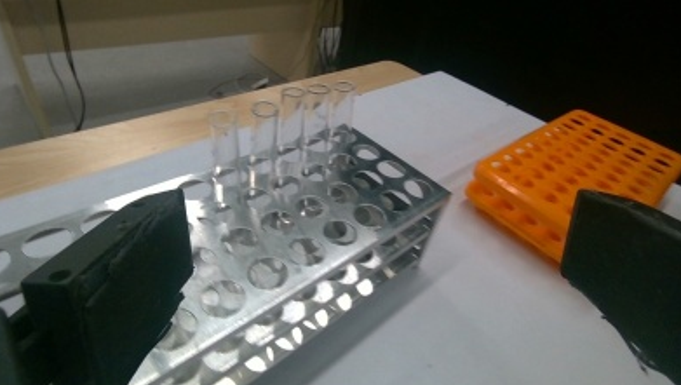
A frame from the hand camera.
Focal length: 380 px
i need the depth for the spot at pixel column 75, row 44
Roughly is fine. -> Roughly 1.23 meters from the viewpoint.
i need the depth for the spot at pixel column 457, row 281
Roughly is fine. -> Roughly 0.29 meters from the viewpoint.
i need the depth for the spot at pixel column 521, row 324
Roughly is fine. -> Roughly 0.27 meters from the viewpoint.
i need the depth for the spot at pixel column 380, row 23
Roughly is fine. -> Roughly 1.41 meters from the viewpoint.
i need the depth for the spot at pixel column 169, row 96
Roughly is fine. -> Roughly 1.77 meters from the viewpoint.
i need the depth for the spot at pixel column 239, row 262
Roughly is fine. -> Roughly 0.18 meters from the viewpoint.
